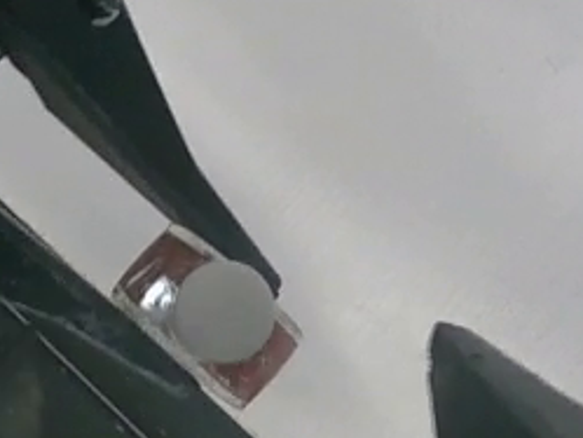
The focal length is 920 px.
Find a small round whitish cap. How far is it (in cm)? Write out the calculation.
Position in the image: (223, 319)
Edge pixels: (223, 261), (223, 364)
Span in pixels = 364 − 261 = 103 px
Real span ≈ 1.9 cm
Distance = focal length × real span / span in pixels = 920 × 1.9 / 103 = 17.0 cm
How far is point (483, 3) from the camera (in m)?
0.45
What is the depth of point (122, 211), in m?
0.46
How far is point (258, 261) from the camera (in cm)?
18.8
